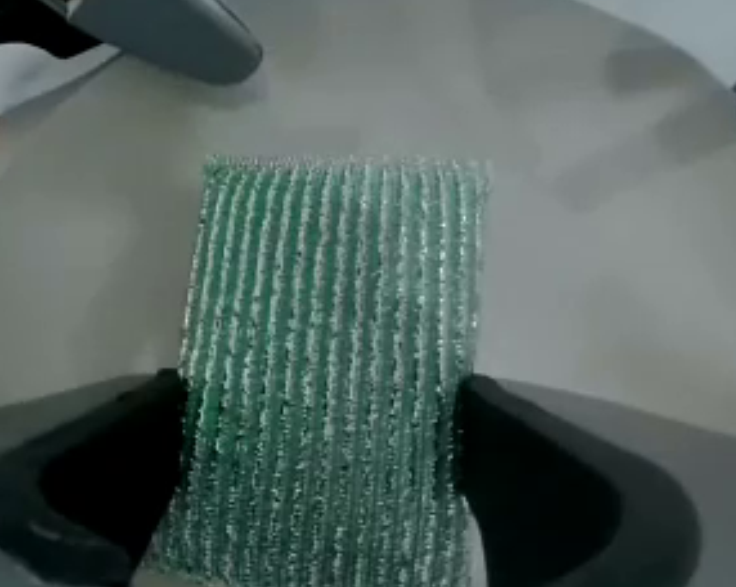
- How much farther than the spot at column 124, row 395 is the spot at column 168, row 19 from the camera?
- 2.1 cm
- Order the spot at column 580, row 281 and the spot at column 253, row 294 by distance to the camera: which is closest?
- the spot at column 253, row 294
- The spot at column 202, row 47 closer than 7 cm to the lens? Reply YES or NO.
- NO
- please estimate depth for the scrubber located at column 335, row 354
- 8.9 cm
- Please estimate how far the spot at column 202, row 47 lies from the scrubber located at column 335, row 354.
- 11.1 cm
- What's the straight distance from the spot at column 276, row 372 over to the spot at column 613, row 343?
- 18.3 cm
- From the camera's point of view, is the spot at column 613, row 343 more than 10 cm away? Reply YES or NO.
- YES
